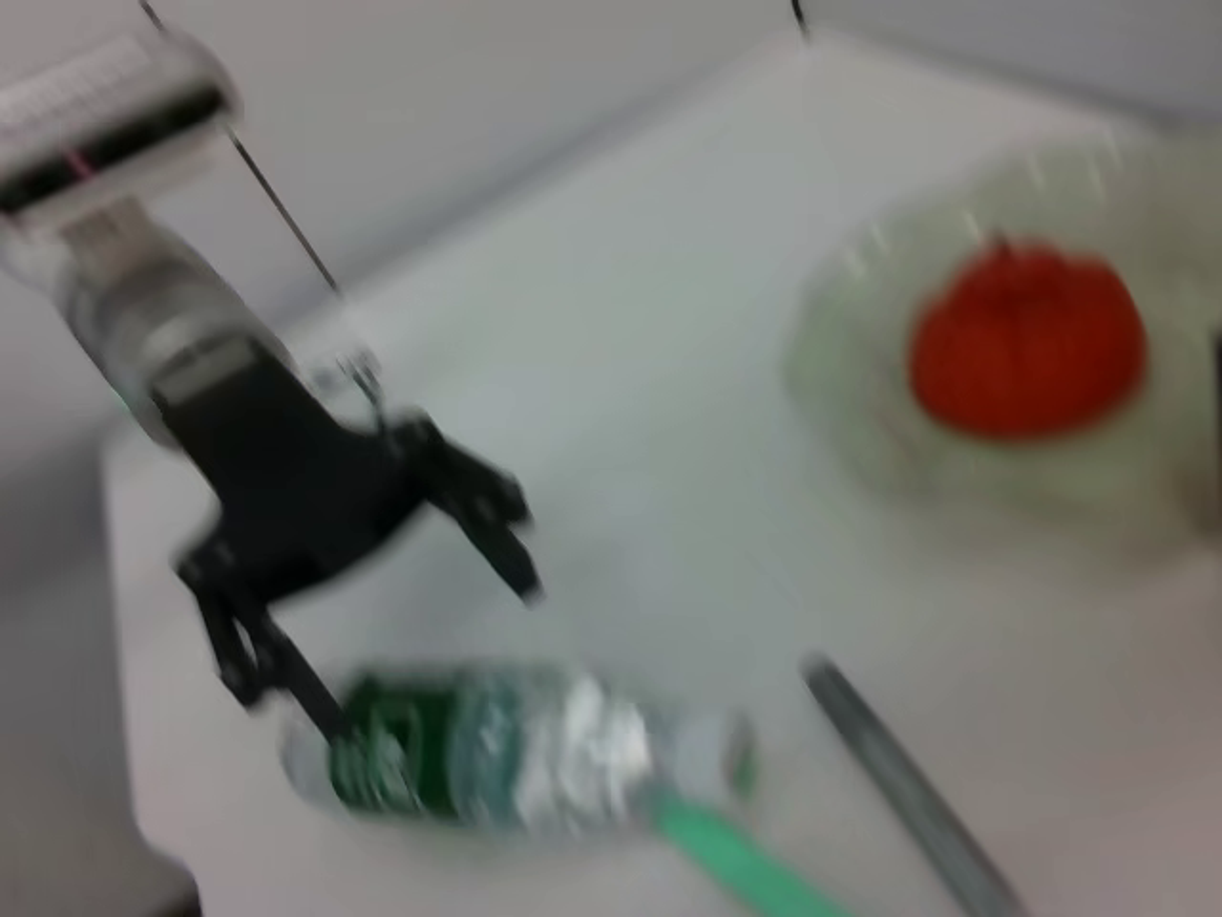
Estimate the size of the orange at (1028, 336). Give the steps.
Actual size: about 7.6 cm
Endpoints: (1018, 440), (1039, 242)
Apparent size = sqrt((1039 - 1018)^2 + (440 - 242)^2) = 199 px
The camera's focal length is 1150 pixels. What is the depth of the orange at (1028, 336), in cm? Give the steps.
Depth = focal length * actual size / apparent size = 1150 * 7.6 / 199 = 43.9 cm
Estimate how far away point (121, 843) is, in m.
1.342
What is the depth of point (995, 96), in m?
0.692
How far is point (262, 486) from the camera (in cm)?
38.3
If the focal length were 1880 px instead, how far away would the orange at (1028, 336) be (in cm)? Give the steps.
Depth = focal length * actual size / apparent size = 1880 * 7.6 / 199 = 71.8 cm
